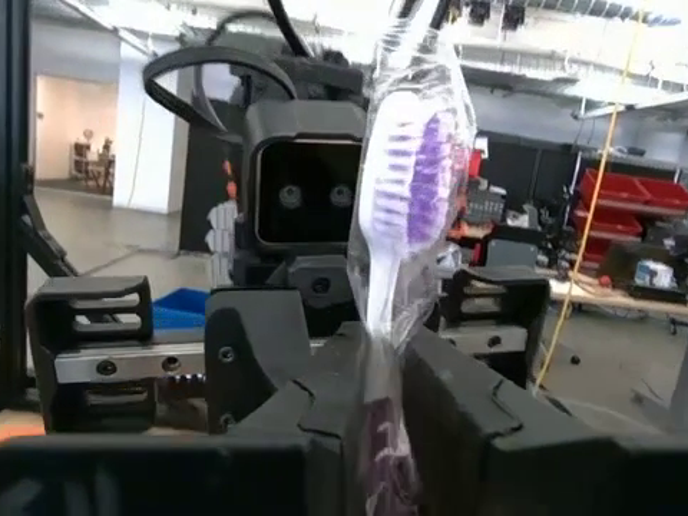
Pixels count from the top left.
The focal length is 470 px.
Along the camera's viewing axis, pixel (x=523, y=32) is 4.22 m out.
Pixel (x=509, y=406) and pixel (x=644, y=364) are 4.31 m apart.
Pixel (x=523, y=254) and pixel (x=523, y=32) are 3.02 m apart.
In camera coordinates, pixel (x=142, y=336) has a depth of 0.15 m.
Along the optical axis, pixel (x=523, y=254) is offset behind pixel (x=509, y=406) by 2.07 m.
